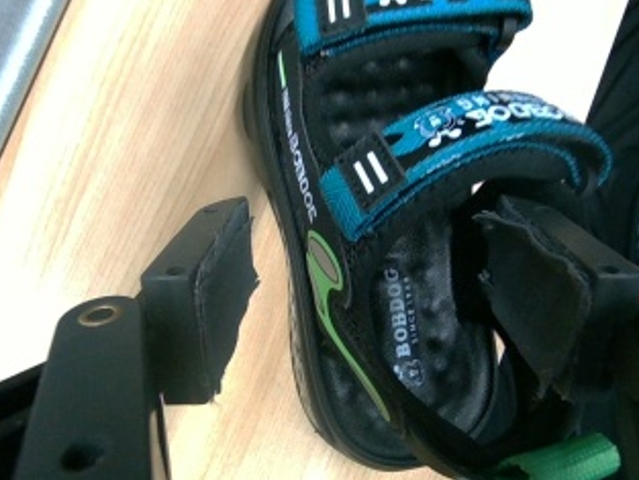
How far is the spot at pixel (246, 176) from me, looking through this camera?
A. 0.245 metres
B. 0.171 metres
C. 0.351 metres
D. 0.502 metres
B. 0.171 metres
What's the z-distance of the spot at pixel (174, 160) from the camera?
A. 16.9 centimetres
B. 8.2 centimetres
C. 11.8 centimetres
A. 16.9 centimetres
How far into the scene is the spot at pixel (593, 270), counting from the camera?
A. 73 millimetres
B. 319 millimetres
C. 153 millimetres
A. 73 millimetres
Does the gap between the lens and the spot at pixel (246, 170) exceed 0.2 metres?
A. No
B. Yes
A. No
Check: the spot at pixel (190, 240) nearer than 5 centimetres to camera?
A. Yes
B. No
B. No
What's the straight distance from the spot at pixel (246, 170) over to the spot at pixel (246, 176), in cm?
0.2 centimetres.
